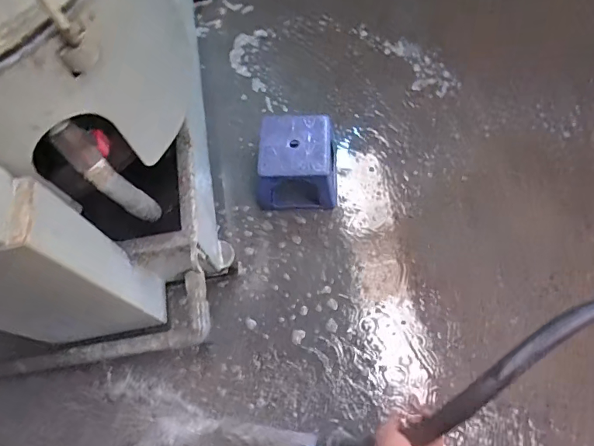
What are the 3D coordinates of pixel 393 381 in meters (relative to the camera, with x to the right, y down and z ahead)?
(0.273, 0.451, 1.242)

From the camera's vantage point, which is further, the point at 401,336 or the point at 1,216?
the point at 401,336

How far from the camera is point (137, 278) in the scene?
1088mm

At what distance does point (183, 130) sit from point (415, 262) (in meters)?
0.79

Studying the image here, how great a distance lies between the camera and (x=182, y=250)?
1087 millimetres

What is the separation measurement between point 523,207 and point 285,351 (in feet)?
3.07

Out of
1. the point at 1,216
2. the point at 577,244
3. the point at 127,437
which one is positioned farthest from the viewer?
the point at 577,244

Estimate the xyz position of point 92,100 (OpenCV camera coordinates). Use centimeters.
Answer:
(-34.7, -20.7, 74.2)

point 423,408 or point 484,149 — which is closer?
point 423,408

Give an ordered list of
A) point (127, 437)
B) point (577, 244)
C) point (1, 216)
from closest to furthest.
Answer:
point (1, 216) → point (127, 437) → point (577, 244)

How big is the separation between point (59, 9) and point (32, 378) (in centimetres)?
107.3

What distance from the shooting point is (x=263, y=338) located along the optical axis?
129.4 centimetres

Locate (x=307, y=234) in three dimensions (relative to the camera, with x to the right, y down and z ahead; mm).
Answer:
(32, 36, 1401)

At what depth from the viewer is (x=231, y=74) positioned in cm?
165.5

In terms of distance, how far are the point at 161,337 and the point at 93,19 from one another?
79.7 cm

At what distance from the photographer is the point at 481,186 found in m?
1.47

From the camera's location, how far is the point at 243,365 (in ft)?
4.14

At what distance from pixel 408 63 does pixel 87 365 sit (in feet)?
4.88

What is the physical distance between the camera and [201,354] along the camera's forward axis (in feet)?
4.21

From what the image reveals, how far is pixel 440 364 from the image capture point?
124.1 centimetres

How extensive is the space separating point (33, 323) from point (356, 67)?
1306 millimetres

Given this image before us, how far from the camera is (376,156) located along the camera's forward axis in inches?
58.85

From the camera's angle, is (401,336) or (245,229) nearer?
(401,336)
